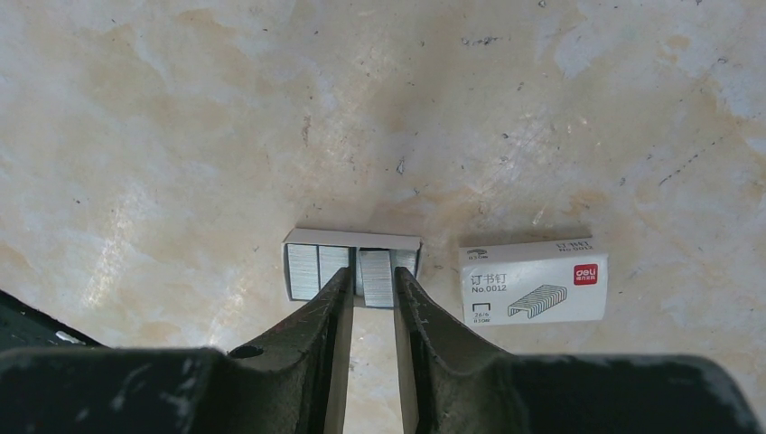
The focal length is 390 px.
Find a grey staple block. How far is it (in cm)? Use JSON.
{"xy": [302, 253], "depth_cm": 15.4}
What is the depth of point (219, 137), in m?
0.15
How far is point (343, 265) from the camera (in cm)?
15.5
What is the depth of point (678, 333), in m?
0.17
